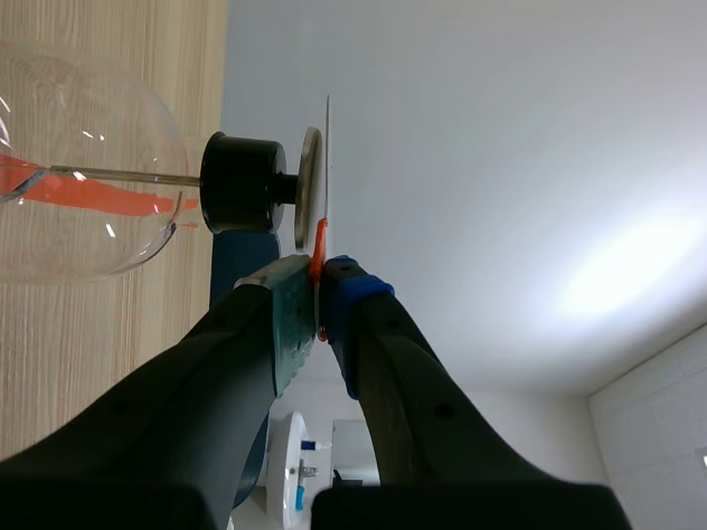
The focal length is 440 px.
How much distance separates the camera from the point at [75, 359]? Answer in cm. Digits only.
28.0

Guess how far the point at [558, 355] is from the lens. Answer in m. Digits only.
2.281

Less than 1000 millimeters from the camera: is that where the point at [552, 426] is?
Nope.

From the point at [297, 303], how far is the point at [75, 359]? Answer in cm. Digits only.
23.7

